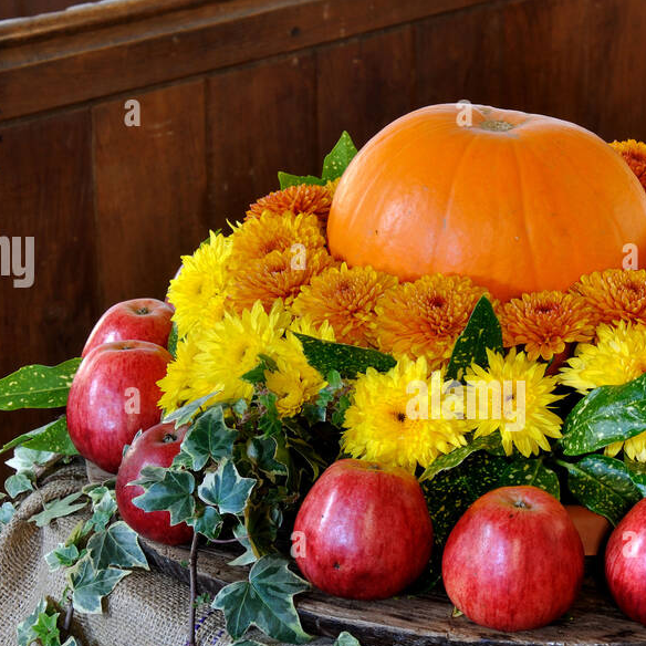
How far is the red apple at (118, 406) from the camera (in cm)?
136.6
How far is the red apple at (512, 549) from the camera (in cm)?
115.8
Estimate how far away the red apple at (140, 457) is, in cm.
127.3
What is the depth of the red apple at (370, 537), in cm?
118.8
